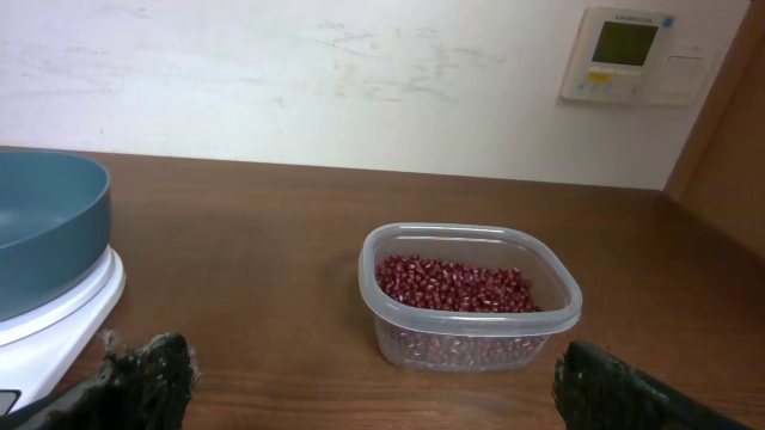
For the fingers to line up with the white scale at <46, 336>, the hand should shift 0.23m to the left.
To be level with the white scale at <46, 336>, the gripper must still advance 0.13m.
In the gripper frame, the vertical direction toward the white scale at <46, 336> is down.
